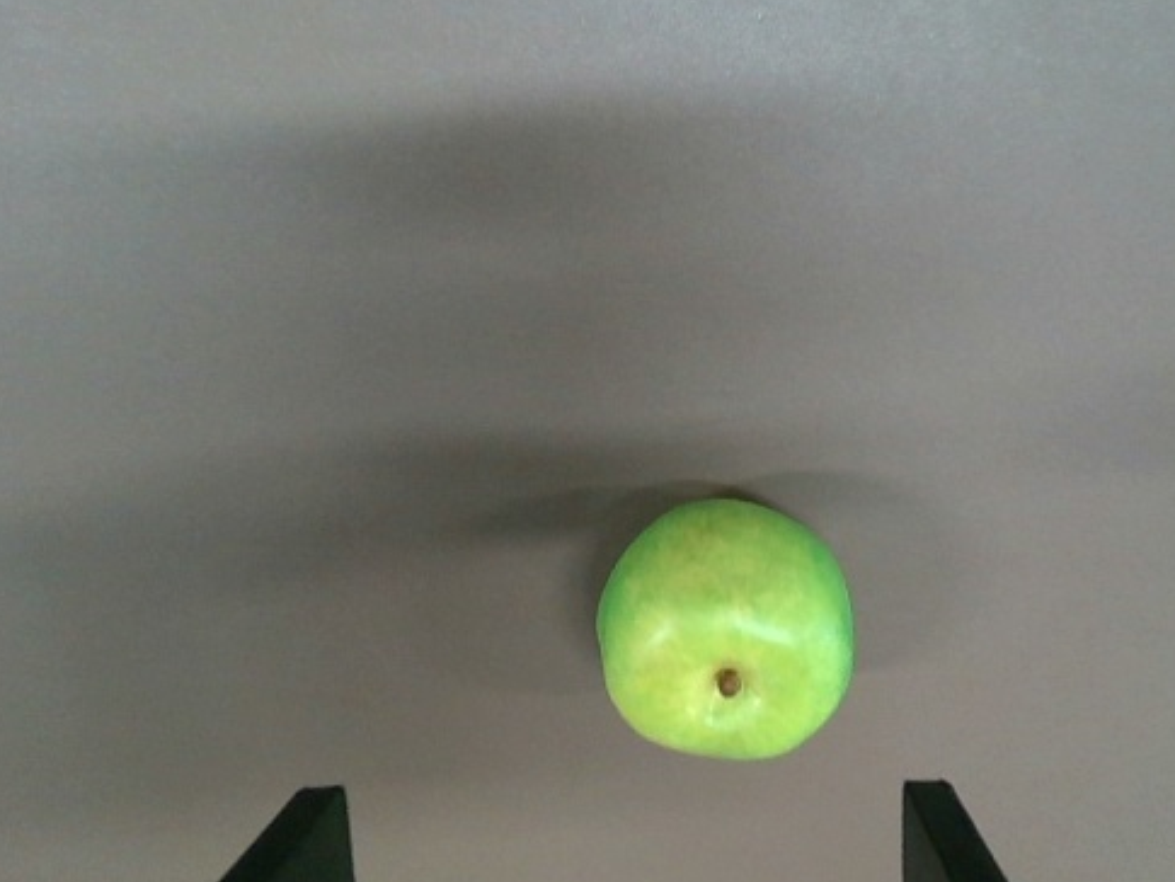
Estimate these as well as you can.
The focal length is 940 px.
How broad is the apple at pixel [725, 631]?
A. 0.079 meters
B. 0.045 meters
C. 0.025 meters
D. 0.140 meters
A.
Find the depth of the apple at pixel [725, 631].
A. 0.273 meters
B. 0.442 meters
A.
